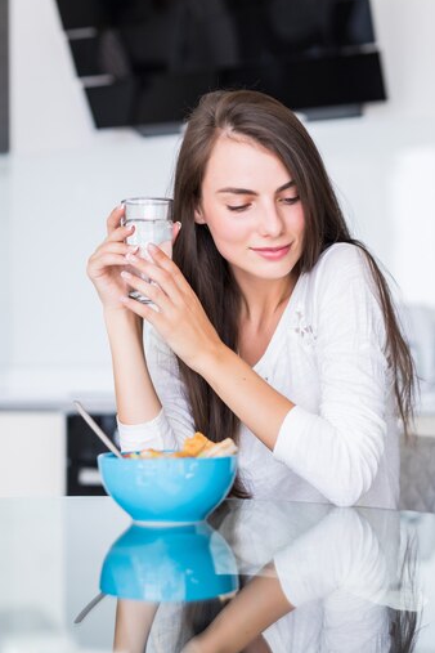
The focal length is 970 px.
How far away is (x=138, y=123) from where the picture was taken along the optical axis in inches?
137

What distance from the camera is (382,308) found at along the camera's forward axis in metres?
1.47

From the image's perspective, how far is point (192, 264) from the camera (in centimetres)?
168

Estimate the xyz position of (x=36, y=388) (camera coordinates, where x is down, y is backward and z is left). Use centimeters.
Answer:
(24, -378, 70)

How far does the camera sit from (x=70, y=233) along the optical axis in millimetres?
3780

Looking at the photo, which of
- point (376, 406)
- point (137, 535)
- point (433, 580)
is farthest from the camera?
point (376, 406)

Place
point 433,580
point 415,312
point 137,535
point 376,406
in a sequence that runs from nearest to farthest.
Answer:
point 433,580 → point 137,535 → point 376,406 → point 415,312

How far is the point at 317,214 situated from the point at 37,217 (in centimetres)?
251

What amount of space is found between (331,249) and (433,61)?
1.95 m

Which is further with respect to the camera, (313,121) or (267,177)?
(313,121)

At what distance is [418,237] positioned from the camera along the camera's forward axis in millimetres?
3266

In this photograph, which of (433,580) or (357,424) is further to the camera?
(357,424)

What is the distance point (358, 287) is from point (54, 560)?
66 centimetres

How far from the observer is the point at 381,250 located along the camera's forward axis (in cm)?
332

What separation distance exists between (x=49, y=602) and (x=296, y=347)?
0.80 metres

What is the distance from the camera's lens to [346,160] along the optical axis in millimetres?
3381

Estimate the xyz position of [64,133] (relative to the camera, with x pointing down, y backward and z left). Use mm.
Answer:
(-748, -3780, 590)

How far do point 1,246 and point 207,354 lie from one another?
9.35 ft

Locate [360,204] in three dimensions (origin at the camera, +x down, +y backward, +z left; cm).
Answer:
(-42, -334, -49)

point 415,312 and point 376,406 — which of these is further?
point 415,312

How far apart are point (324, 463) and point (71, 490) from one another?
207 cm

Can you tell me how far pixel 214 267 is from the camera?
169cm

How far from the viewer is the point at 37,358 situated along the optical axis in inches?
150
